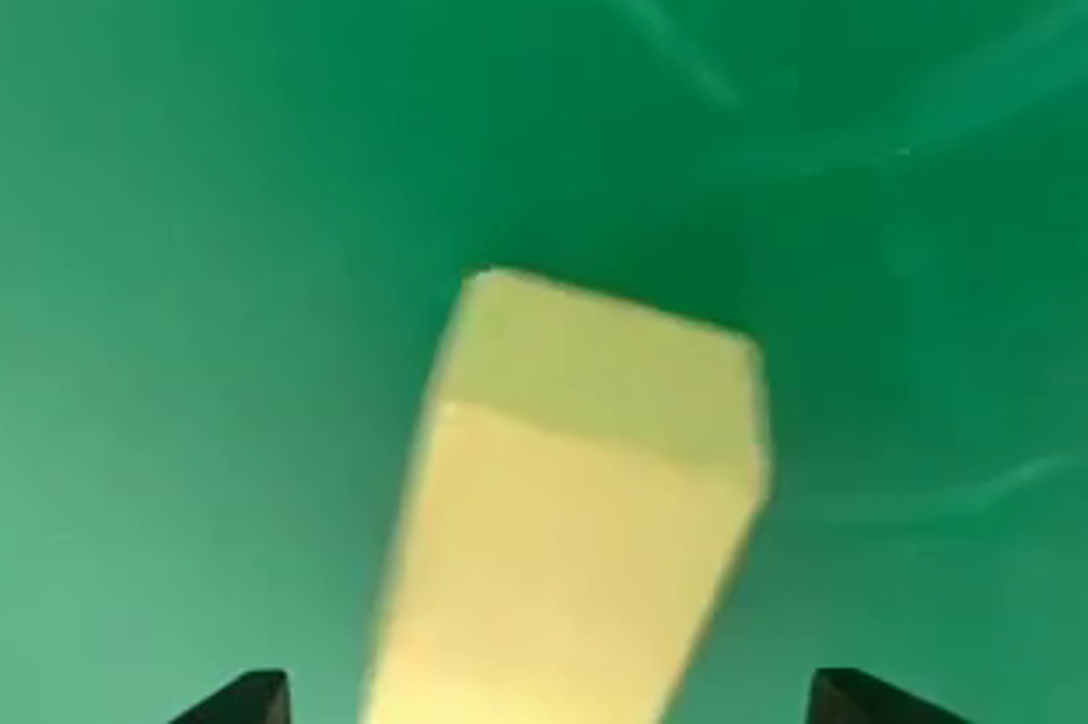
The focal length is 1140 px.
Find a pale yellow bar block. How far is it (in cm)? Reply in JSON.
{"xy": [561, 568], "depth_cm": 11.1}
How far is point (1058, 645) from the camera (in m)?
0.140
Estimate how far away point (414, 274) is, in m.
0.128
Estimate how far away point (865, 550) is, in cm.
13.7
